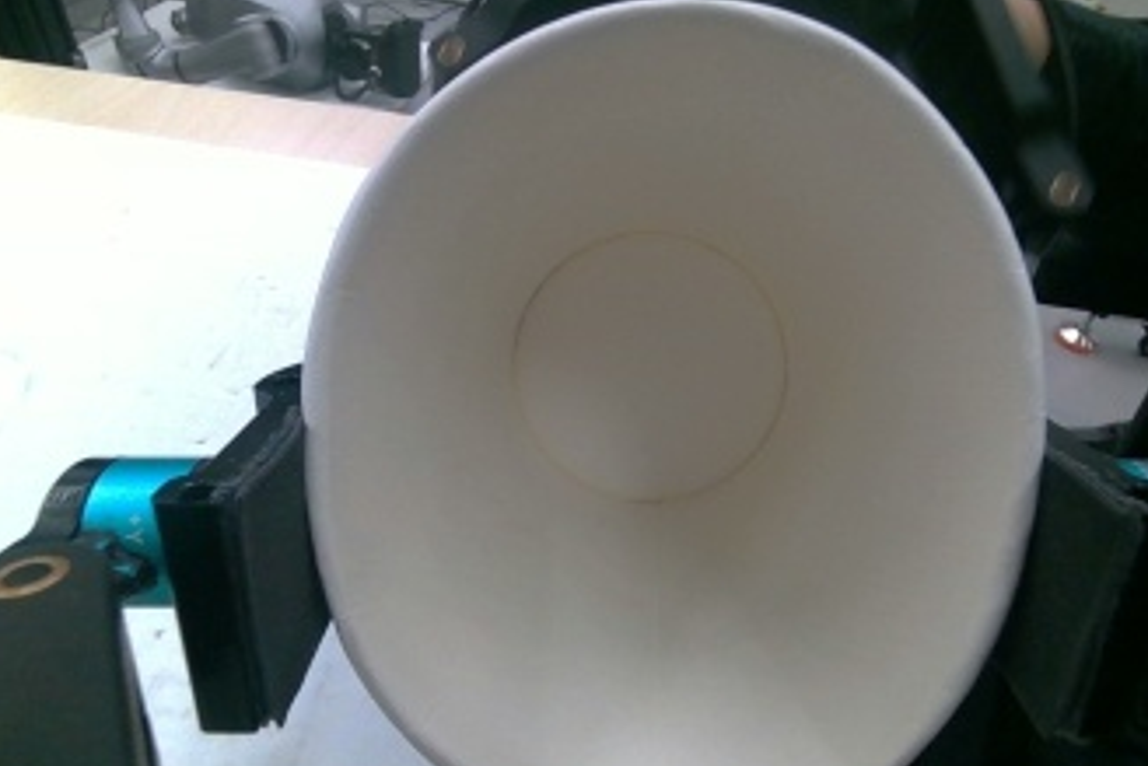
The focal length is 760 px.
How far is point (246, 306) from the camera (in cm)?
36.5
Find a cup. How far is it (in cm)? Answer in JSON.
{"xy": [645, 355], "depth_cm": 11.2}
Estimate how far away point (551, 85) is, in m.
0.08
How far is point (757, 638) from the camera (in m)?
0.10
